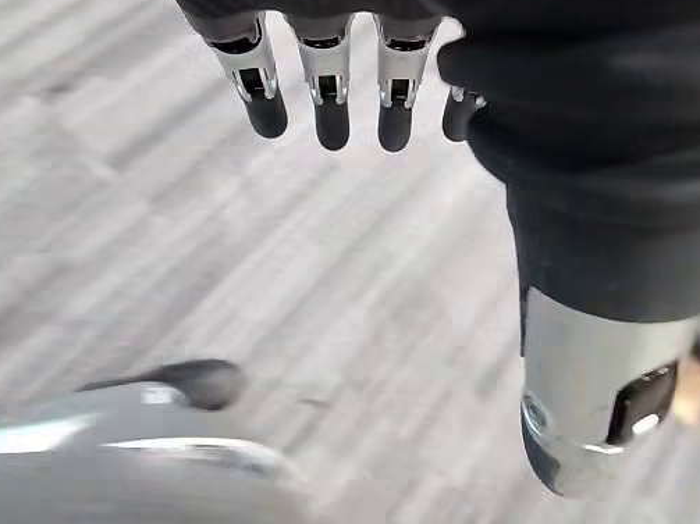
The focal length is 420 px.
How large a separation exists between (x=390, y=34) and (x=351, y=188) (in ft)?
1.600

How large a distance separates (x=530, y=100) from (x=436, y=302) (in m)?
0.594

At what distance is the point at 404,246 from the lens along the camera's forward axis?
24.74 inches

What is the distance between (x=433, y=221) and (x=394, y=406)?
27.9cm

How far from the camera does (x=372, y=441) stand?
1.926 feet

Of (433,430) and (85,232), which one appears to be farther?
(433,430)

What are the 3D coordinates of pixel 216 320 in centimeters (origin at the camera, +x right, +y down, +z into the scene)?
(-16.9, 7.4, 55.0)

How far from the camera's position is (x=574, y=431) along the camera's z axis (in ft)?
0.276

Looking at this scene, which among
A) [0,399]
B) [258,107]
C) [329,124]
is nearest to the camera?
[258,107]

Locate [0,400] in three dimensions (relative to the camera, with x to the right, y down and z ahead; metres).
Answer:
(-0.376, 0.150, 0.483)

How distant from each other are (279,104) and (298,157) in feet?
1.463

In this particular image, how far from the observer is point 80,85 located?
0.551m

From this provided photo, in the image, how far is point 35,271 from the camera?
1.661 feet

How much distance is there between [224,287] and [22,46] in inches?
15.54

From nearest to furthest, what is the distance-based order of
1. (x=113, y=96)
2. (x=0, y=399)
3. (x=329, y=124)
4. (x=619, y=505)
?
(x=329, y=124) < (x=0, y=399) < (x=113, y=96) < (x=619, y=505)

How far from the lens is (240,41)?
124 millimetres

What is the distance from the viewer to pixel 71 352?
505 millimetres

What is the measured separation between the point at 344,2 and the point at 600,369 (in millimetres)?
86

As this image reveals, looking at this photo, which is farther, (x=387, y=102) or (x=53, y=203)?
(x=53, y=203)

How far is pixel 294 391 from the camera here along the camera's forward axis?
1.855 ft

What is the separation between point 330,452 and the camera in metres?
0.571

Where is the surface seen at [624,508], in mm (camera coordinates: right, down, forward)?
(475, 426, 718)
